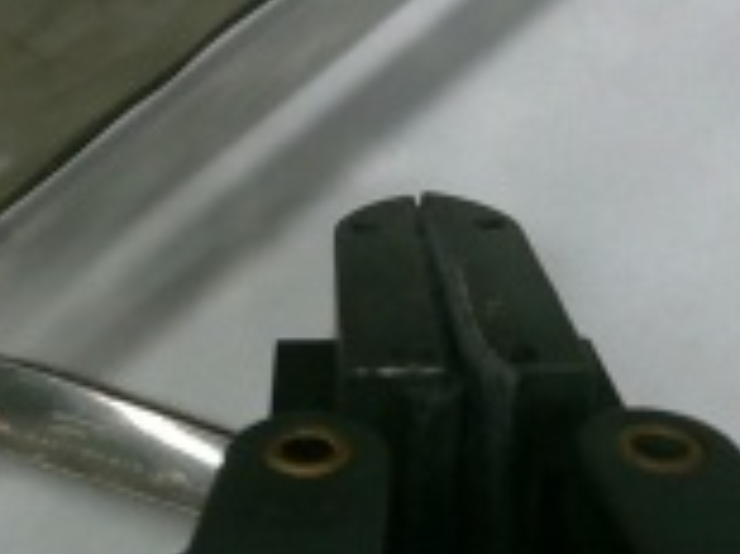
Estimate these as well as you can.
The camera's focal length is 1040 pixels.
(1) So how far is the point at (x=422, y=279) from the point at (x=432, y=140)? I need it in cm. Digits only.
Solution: 3.7
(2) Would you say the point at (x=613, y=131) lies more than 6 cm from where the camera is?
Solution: yes
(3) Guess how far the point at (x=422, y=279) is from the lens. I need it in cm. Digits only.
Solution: 8.5
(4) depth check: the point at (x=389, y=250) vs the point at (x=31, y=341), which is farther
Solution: point at (x=31, y=341)
